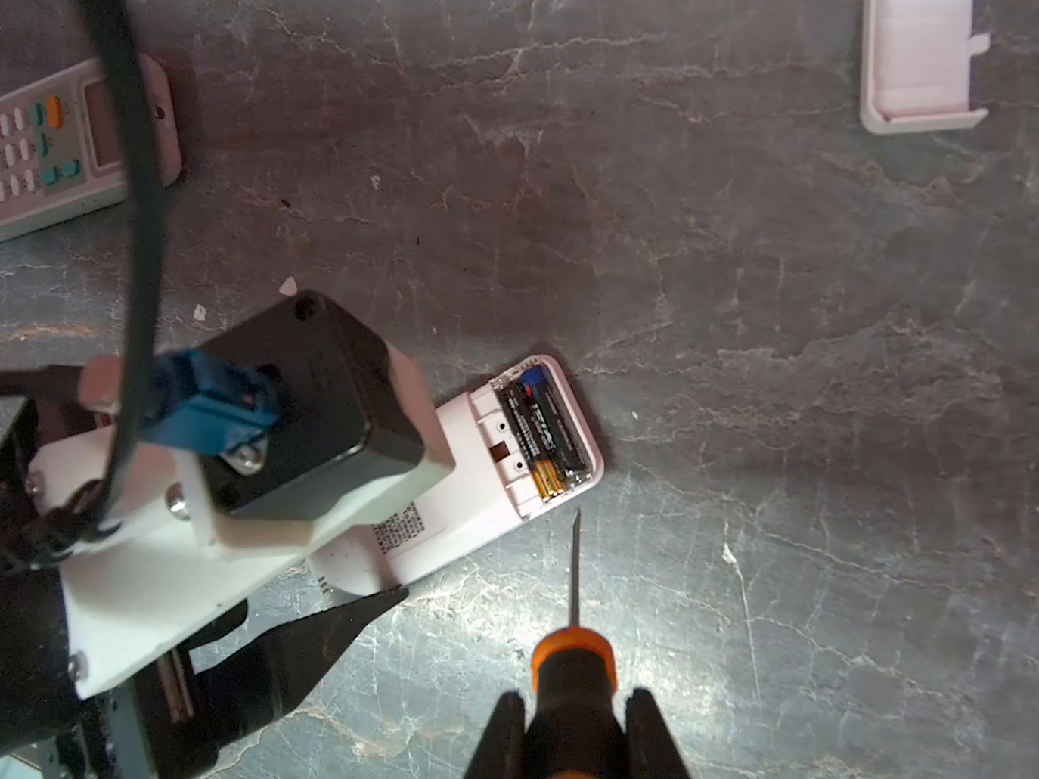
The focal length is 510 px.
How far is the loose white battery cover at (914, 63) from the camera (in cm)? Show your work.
Real size ~ 3.9 cm
Edges: (860, 63), (971, 63)
Size in pixels = 971 - 860 = 111 px
Depth = focal length * real size / size in pixels = 510 * 3.9 / 111 = 17.9 cm
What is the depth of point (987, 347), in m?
0.181
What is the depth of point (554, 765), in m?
0.074
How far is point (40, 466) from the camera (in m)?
0.120
